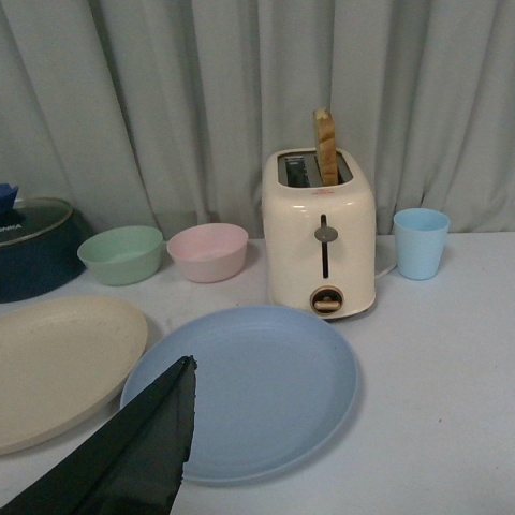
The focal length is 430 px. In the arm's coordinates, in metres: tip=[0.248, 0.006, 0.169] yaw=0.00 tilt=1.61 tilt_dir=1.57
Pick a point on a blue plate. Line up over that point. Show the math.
Blue plate: pixel (255, 390)
Spot straight below the gripper: below the picture
Gap right in the picture ≈ -0.079 m
Gap up in the picture ≈ 0.244 m
Picture right, in the arm's axes = (cos(yaw), sin(yaw)) = (cos(0.00), sin(0.00)) = (1.000, 0.000)
Picture up, in the arm's axes = (-sin(yaw), cos(yaw)) = (0.000, 1.000)
Move = gap right * picture right + gap up * picture up = -0.079 * (1.000, 0.000) + 0.244 * (0.000, 1.000) = (-0.079, 0.244) m
Target = tip + move = (0.248, 0.006) + (-0.079, 0.244) = (0.169, 0.250) m
Distance to move = sqrt((-0.079)^2 + 0.244^2) = 0.256 m
Lined up before moving (within 0.02 m)? 0.256 >= 0.02, so no
